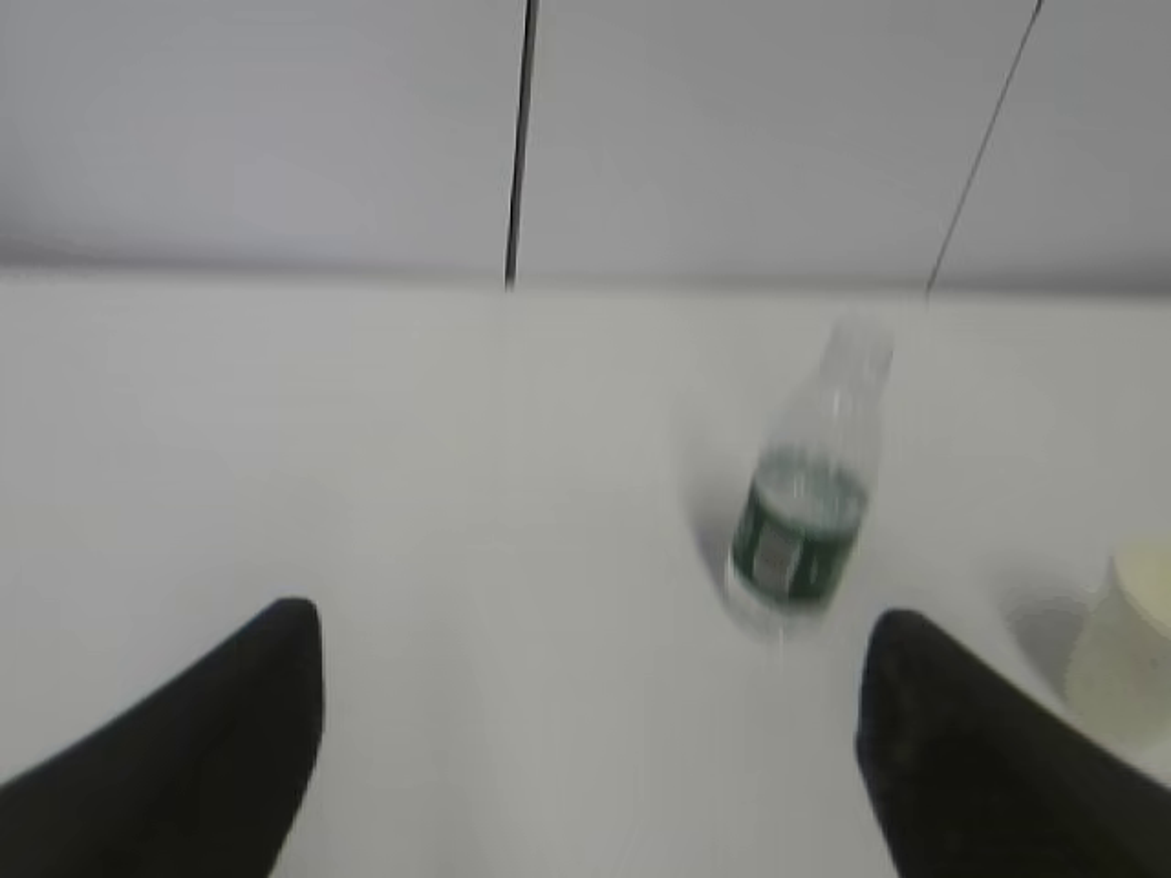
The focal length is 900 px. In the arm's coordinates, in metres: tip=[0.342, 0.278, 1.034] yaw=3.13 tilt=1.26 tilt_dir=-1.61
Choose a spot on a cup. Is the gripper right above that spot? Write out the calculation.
Cup: at (1133, 641)
Going straight down, the gripper lands: below the image
Gap right in the image: about 0.260 m
Gap up in the image: about 0.177 m
Image right, in the arm's axes = (cos(yaw), sin(yaw)) = (cos(3.13), sin(3.13)) = (-1.000, 0.012)
Image up, in the arm's axes = (-sin(yaw), cos(yaw)) = (-0.012, -1.000)
Move = gap right * image right + gap up * image up = 0.260 * (-1.000, 0.012) + 0.177 * (-0.012, -1.000) = (-0.262, -0.174) m
New position = tip + move = (0.342, 0.278) + (-0.262, -0.174) = (0.080, 0.104) m
Length of the move = sqrt((-0.262)^2 + (-0.174)^2) = 0.315 m
Lined up (within 0.02 m)? 0.315 >= 0.02, so no
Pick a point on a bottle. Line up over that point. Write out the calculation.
Bottle: at (805, 496)
Going straight down, the gripper lands: below the image
Gap right in the image: about 0.117 m
Gap up in the image: about 0.230 m
Image right, in the arm's axes = (cos(yaw), sin(yaw)) = (cos(3.13), sin(3.13)) = (-1.000, 0.012)
Image up, in the arm's axes = (-sin(yaw), cos(yaw)) = (-0.012, -1.000)
Move = gap right * image right + gap up * image up = 0.117 * (-1.000, 0.012) + 0.230 * (-0.012, -1.000) = (-0.120, -0.229) m
New position = tip + move = (0.342, 0.278) + (-0.120, -0.229) = (0.222, 0.049) m
Length of the move = sqrt((-0.120)^2 + (-0.229)^2) = 0.259 m
Lined up before moving (within 0.02 m)? 0.259 >= 0.02, so no
